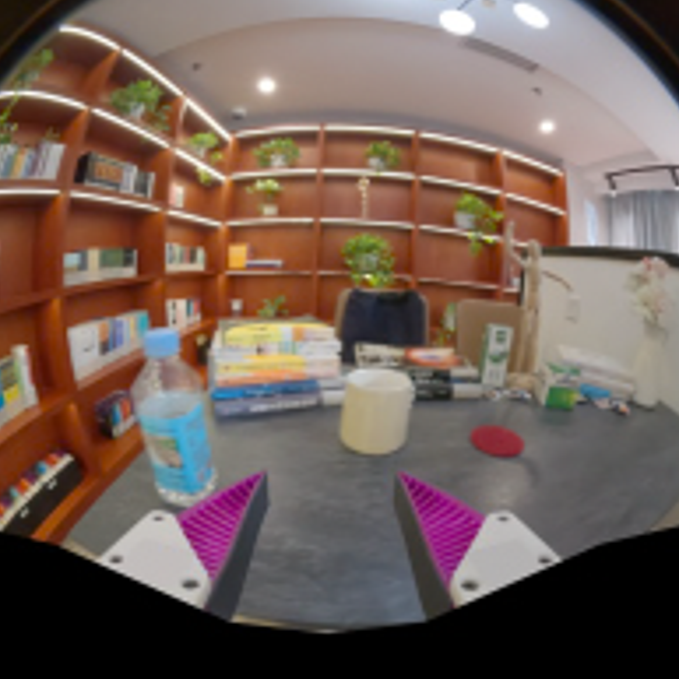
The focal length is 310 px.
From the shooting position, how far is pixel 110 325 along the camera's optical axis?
4.389 feet

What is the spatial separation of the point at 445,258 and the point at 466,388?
2.209 metres

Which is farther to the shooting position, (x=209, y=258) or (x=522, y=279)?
(x=209, y=258)

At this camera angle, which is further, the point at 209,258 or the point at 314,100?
the point at 209,258

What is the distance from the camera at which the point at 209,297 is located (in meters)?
2.586

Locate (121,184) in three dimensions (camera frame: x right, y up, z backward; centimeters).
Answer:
(-116.7, 86.4, -117.6)

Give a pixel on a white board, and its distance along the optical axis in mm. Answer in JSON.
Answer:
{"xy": [582, 325], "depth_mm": 899}

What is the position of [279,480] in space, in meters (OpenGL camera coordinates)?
(-0.064, -0.151, -0.302)

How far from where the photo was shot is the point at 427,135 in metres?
2.108

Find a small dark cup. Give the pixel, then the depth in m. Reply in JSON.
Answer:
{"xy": [434, 392], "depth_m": 0.526}

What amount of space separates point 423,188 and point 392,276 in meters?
0.869

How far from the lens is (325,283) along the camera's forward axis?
2.610 m

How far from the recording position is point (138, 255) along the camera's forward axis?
5.176ft

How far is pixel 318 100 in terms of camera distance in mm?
1942

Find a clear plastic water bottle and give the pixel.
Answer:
(174,416)

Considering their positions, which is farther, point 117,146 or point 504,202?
point 504,202

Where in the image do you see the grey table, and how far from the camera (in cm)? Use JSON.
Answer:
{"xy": [321, 525], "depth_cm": 23.8}

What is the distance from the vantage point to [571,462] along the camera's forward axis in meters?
0.303

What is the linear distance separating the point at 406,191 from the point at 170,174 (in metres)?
1.852

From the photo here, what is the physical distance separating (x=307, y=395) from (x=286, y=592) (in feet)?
1.116

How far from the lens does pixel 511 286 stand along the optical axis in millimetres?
2438
